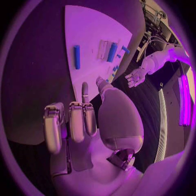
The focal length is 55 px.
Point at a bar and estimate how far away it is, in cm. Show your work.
Location: (76, 56)
Endpoints: (76, 45), (77, 69)
Size in pixels = sqrt((77 - 76)**2 + (69 - 45)**2) = 24 px
Real size ~ 5.1 cm
Depth = focal length * real size / size in pixels = 55 * 5.1 / 24 = 11.7 cm
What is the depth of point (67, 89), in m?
0.181
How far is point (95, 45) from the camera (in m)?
0.142
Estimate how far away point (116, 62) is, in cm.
31.2
